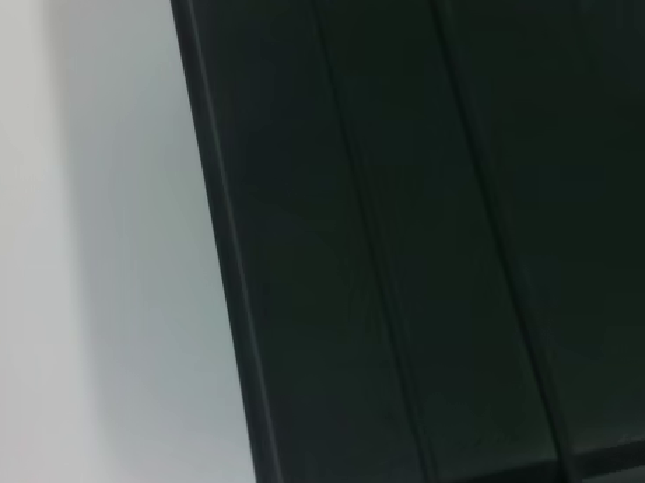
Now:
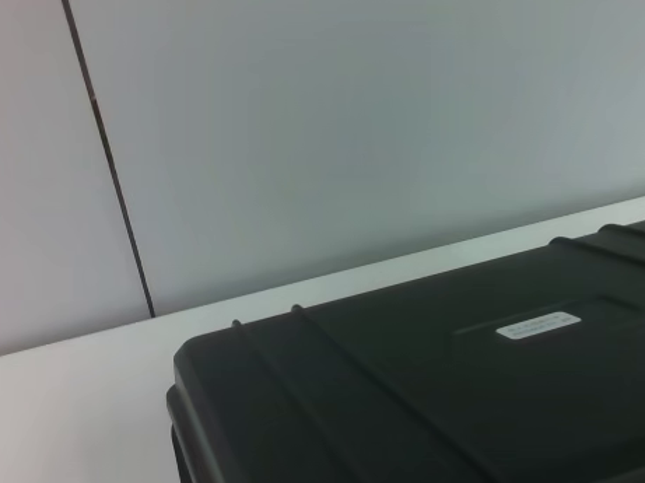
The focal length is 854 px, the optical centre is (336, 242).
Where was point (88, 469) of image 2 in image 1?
[70, 9]
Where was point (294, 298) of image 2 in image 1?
out of view
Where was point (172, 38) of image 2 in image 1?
out of view
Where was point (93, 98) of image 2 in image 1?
out of view
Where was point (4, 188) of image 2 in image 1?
out of view
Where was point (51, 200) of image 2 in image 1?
out of view
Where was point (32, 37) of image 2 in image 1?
out of view
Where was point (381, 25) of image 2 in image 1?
out of view
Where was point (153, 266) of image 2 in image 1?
out of view
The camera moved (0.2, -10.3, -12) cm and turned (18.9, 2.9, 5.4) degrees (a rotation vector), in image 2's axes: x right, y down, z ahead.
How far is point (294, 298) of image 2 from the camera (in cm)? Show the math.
Same point in image 1: out of view, so can't triangulate
Estimated depth ≈ 68.8 cm
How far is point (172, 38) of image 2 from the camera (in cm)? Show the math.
Same point in image 1: out of view, so can't triangulate
Estimated depth ≈ 49.6 cm
